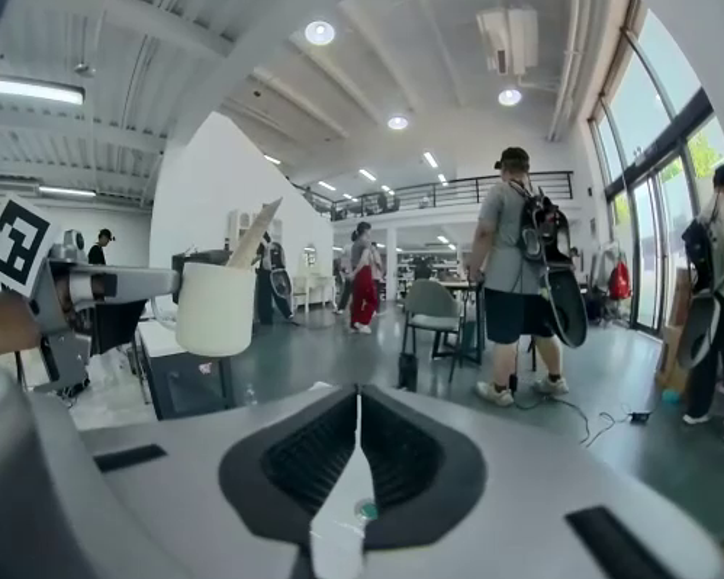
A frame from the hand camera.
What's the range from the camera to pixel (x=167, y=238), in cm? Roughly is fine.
approx. 218 centimetres
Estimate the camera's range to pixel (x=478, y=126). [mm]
approx. 5256 millimetres
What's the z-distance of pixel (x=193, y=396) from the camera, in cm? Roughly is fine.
approx. 105 centimetres
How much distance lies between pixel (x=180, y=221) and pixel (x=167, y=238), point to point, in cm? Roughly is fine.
approx. 36 centimetres
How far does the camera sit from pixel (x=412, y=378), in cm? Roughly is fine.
approx. 47 centimetres
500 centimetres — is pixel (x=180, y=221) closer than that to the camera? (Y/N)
Y
